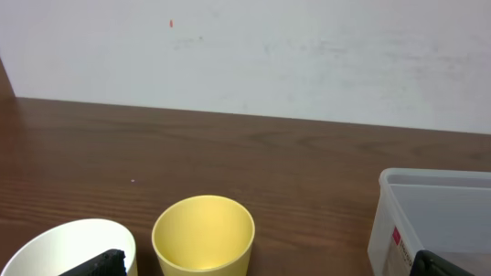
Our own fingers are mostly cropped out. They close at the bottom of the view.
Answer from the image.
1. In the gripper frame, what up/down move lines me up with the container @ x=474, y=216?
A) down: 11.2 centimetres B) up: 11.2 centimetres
A)
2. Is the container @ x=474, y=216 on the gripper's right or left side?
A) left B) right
B)
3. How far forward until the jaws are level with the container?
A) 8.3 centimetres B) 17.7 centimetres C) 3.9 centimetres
B)
